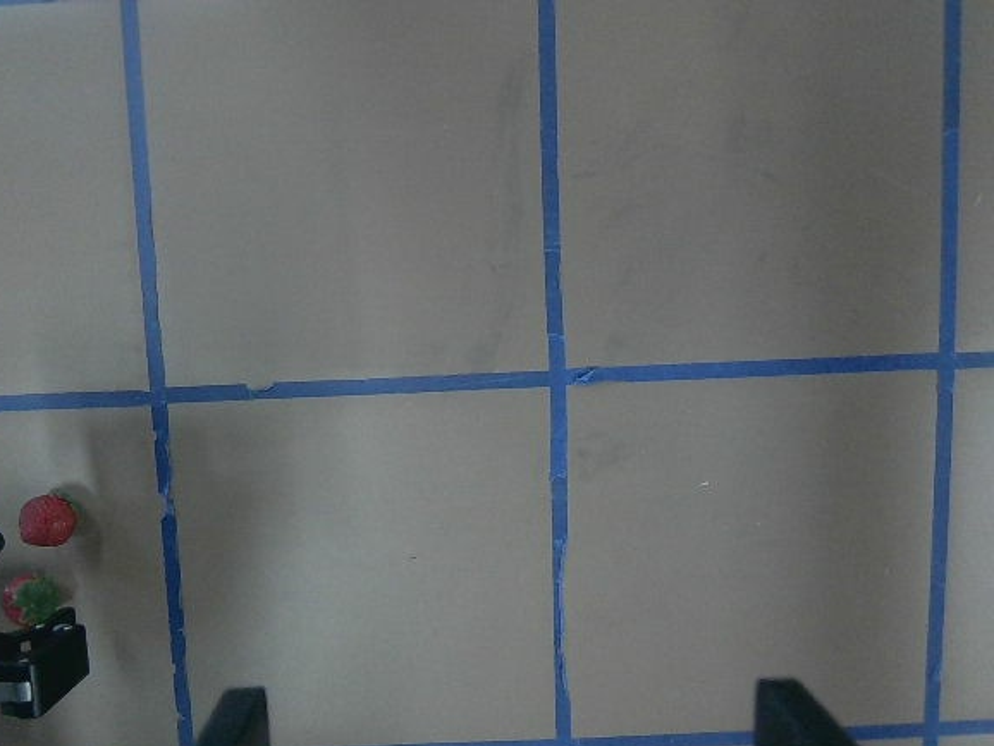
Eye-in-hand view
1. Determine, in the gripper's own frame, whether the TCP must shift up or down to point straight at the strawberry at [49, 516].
down
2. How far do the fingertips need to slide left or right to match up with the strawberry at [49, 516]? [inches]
9.7 inches to the left
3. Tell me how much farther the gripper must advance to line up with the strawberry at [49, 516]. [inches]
~11.8 inches
